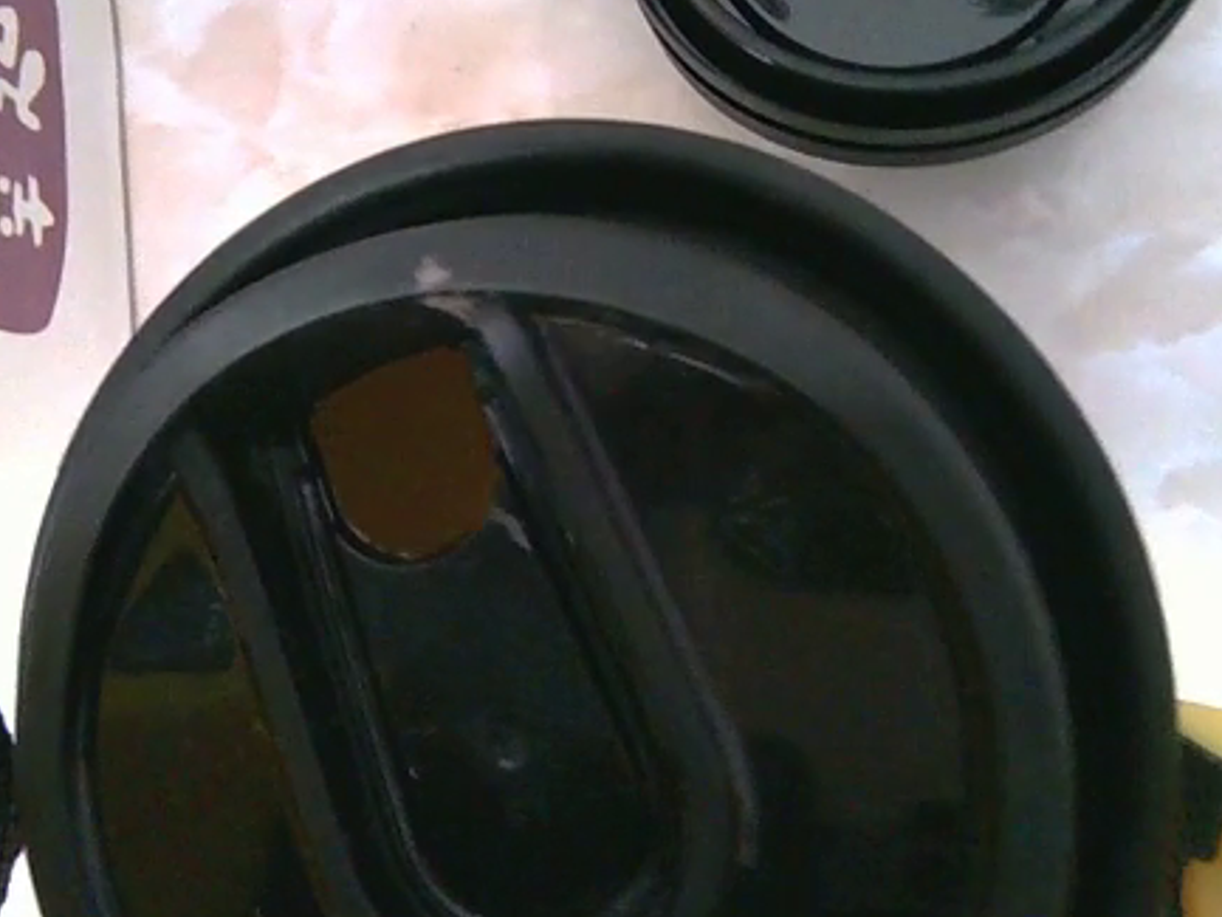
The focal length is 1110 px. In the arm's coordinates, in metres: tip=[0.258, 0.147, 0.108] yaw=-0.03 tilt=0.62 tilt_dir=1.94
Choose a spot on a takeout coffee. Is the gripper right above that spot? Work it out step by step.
Takeout coffee: pixel (594, 585)
Spot straight below the gripper: (558, 758)
Error right in the picture ≈ 0.006 m
Error up in the picture ≈ 0.016 m
Picture right, in the arm's axes = (cos(yaw), sin(yaw)) = (cos(-0.03), sin(-0.03)) = (1.000, -0.030)
Picture up, in the arm's axes = (-sin(yaw), cos(yaw)) = (0.030, 1.000)
Move = error right · picture right + error up · picture up = 0.006 · (1.000, -0.030) + 0.016 · (0.030, 1.000) = (0.006, 0.016) m
Target = tip + move = (0.258, 0.147) + (0.006, 0.016) = (0.264, 0.163) m
Length of the move = √(0.006² + 0.016²) = 0.017 m
Lined up (within 0.02 m)? 0.017 < 0.02, so yes
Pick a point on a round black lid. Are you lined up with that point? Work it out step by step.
Round black lid: pixel (862, 500)
Spot straight below the gripper: (558, 758)
Error right in the picture ≈ 0.025 m
Error up in the picture ≈ 0.023 m
Picture right, in the arm's axes = (cos(yaw), sin(yaw)) = (cos(-0.03), sin(-0.03)) = (1.000, -0.030)
Picture up, in the arm's axes = (-sin(yaw), cos(yaw)) = (0.030, 1.000)
Move = error right · picture right + error up · picture up = 0.025 · (1.000, -0.030) + 0.023 · (0.030, 1.000) = (0.026, 0.022) m
Target = tip + move = (0.258, 0.147) + (0.026, 0.022) = (0.284, 0.169) m
Length of the move = √(0.026² + 0.022²) = 0.034 m
Lined up (within 0.02 m)? 0.034 ≥ 0.02, so no
